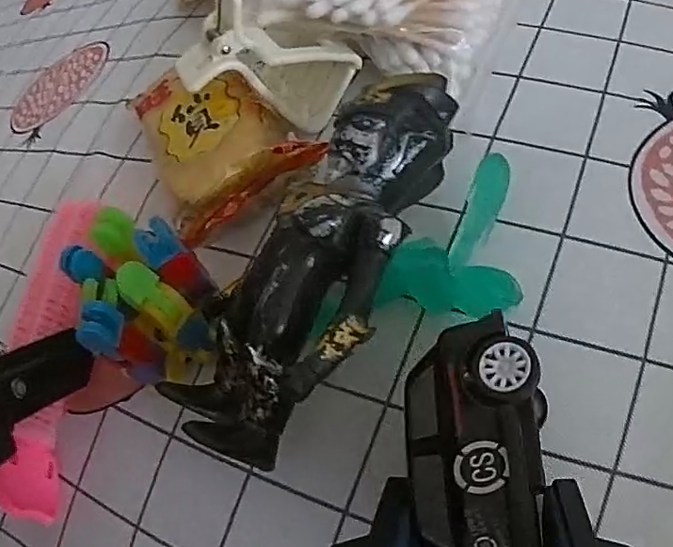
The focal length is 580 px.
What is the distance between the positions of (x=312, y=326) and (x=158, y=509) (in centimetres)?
7.4

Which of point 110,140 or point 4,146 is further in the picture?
point 4,146

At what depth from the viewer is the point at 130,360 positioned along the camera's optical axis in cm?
14.4

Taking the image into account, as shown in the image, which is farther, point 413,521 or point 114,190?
point 114,190

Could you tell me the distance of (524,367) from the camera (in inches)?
3.96

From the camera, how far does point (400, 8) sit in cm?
16.5

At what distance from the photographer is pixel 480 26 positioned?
17.3 cm

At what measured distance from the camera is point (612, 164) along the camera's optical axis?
154mm

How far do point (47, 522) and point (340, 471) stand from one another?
3.80 inches

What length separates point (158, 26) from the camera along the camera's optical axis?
0.276 m

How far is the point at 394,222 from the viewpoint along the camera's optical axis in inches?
5.08

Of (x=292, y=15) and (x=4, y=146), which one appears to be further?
(x=4, y=146)

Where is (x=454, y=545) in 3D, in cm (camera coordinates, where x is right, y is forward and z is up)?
(1.9, 9.2, -4.8)

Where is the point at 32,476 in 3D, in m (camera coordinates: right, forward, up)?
(-0.095, 0.151, -0.056)

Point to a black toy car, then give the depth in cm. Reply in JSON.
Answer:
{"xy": [488, 490], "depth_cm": 9.2}

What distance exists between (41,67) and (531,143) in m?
0.301

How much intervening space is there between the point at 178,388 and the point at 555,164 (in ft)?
0.400

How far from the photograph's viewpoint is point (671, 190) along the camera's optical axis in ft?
0.471
